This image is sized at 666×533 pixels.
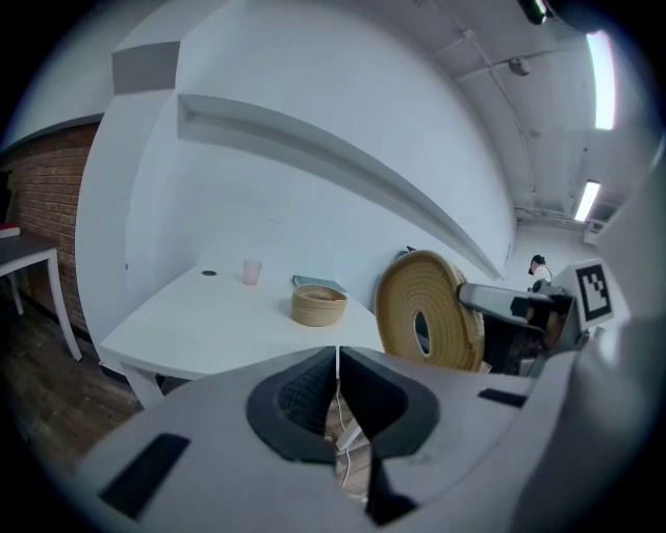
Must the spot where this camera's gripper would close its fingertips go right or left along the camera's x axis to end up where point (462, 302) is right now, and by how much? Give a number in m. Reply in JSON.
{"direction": "right", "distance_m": 0.131}

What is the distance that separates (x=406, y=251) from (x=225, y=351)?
122.6cm

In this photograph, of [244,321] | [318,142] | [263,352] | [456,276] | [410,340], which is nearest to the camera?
[456,276]

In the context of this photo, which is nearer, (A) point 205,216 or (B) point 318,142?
(A) point 205,216

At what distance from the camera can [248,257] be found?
2.373ft

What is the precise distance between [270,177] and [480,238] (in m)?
2.22

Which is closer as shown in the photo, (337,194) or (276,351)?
(276,351)

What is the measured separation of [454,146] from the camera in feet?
3.16

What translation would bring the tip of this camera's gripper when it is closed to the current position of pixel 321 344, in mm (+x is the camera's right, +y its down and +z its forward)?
(-45, 157, 286)

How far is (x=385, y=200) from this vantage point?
38.38 inches

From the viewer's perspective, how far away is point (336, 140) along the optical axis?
2.043 feet

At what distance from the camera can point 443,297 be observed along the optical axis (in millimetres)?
170

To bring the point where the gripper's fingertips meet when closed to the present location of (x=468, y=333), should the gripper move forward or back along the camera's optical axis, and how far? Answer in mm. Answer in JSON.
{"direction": "forward", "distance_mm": 27}

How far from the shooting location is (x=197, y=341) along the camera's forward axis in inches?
9.80

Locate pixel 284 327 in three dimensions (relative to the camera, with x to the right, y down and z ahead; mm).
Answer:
(-142, 175, 419)

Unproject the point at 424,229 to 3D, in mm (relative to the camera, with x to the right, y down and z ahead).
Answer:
(751, -308, 1199)

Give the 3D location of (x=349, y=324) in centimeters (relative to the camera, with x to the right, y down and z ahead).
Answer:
(5.2, 20.9, 54.1)

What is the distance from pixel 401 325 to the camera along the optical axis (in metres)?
0.23

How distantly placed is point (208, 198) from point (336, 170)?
2.205ft

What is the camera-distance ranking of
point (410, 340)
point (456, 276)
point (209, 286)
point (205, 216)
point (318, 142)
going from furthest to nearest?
point (318, 142) > point (205, 216) > point (209, 286) > point (410, 340) > point (456, 276)

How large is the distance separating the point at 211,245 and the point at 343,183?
2.511 ft

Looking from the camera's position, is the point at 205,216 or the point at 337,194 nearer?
the point at 205,216

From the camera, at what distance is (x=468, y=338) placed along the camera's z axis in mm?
137

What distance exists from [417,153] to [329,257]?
0.88 metres

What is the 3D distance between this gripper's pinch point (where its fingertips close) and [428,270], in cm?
14.6

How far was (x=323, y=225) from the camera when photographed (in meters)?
0.84

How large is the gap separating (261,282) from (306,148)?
71.9 centimetres
